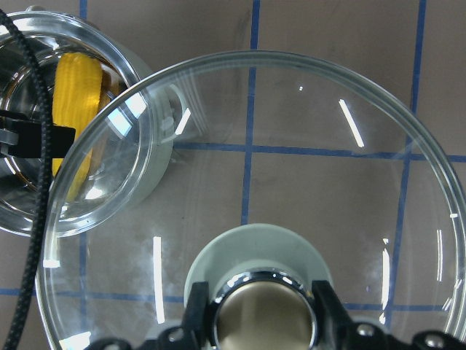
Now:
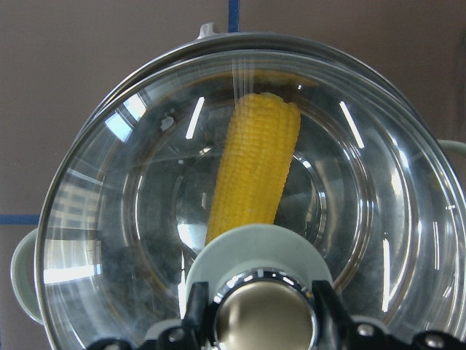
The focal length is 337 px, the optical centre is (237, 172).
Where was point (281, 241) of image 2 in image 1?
moved
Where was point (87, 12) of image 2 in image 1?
out of view
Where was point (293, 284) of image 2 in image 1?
moved
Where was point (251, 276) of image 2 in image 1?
moved
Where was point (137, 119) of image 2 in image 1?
out of view
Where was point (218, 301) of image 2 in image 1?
moved
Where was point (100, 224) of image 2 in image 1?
out of view
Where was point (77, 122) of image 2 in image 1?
out of view
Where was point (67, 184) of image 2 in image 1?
out of view
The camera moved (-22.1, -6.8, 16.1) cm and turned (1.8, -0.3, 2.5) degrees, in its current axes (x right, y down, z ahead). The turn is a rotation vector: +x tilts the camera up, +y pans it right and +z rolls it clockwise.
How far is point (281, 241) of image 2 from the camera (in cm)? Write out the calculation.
Same point in image 1: it moved, so can't triangulate
Estimated depth ≈ 15.3 cm
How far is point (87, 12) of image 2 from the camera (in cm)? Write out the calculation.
Same point in image 1: out of view, so can't triangulate
Estimated depth ≈ 31.4 cm
